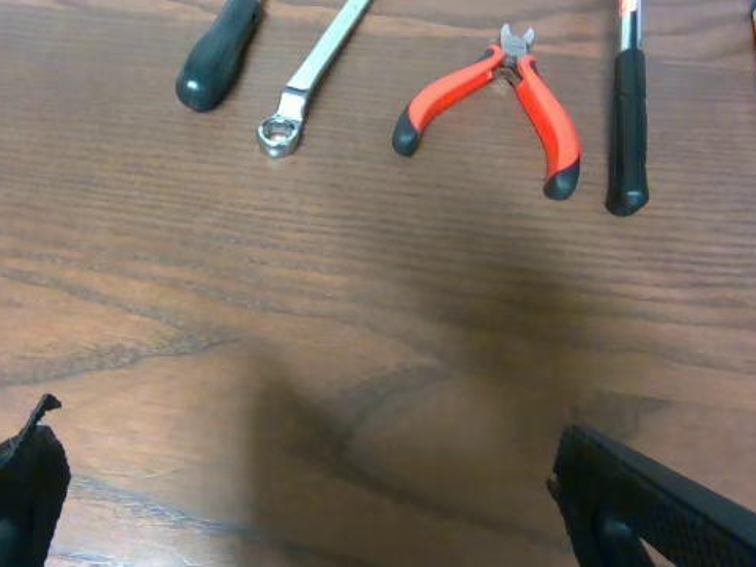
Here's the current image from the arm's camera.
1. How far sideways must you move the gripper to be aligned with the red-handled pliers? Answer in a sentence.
My estimate is 0.098m to the right.
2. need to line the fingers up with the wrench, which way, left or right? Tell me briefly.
Left for the wrench.
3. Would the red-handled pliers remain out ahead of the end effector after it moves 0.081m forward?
yes
